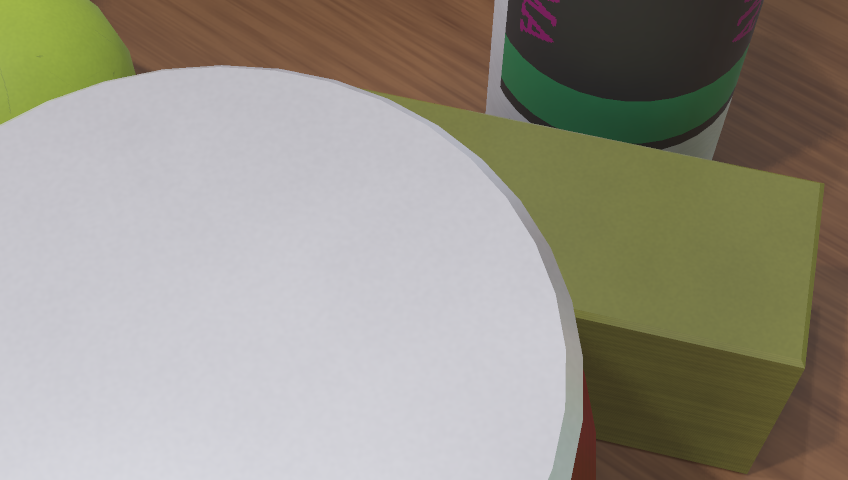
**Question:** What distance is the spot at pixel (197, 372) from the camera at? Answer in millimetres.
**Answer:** 133 mm

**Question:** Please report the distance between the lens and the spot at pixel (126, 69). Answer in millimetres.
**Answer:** 270 mm

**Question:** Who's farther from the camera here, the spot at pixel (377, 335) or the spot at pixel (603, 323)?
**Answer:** The spot at pixel (603, 323)

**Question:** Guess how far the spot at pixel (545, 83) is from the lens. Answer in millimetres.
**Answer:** 260 mm

